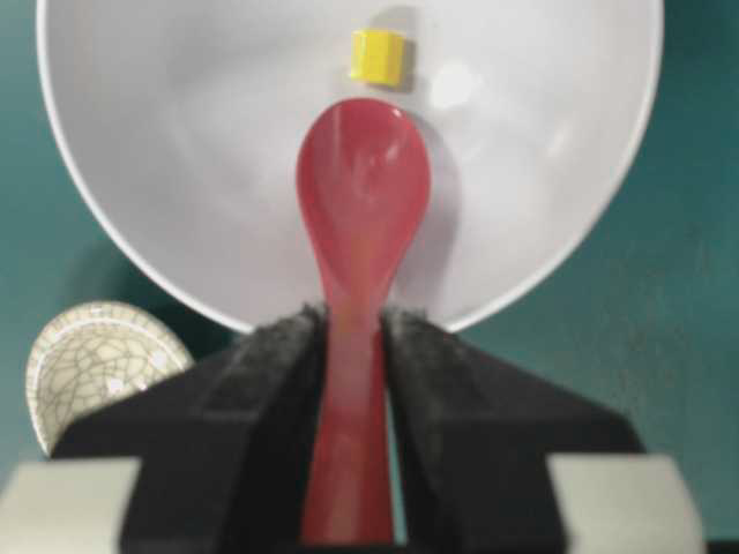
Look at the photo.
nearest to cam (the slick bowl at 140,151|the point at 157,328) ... The slick bowl at 140,151
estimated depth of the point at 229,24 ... 0.224 meters
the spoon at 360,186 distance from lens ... 0.191 meters
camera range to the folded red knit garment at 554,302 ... Not found
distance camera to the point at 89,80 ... 0.196 meters
